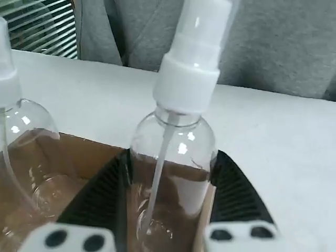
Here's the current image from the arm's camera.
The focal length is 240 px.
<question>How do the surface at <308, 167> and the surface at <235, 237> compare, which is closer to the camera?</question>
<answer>The surface at <235, 237>.</answer>
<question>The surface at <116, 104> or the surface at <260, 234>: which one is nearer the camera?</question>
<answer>The surface at <260, 234>.</answer>
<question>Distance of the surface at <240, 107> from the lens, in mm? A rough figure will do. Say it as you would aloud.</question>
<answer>Three hundred thirty-two millimetres.</answer>
